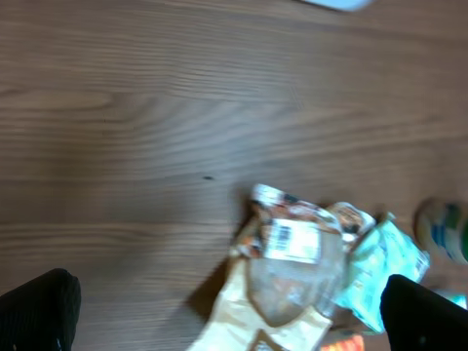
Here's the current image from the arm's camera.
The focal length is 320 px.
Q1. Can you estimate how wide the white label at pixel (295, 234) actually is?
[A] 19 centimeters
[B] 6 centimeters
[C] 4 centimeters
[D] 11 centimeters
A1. [C]

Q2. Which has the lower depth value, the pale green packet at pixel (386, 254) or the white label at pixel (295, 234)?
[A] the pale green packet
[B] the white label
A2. [B]

